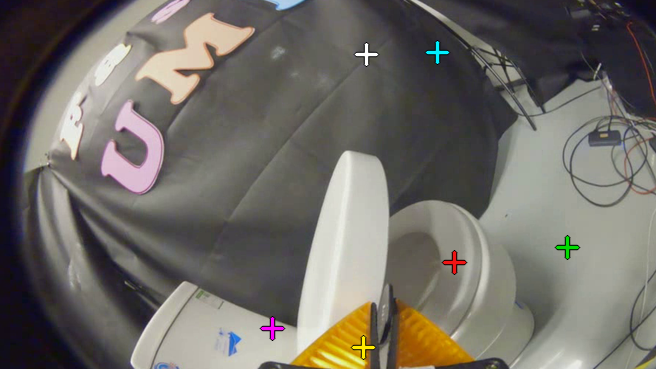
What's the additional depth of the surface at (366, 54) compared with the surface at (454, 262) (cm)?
41.5 centimeters
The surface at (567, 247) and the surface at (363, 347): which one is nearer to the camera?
the surface at (363, 347)
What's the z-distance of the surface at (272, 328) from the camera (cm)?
42.1 centimeters
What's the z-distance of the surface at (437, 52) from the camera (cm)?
65.4 centimeters
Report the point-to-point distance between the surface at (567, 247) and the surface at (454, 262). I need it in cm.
44.6 centimeters
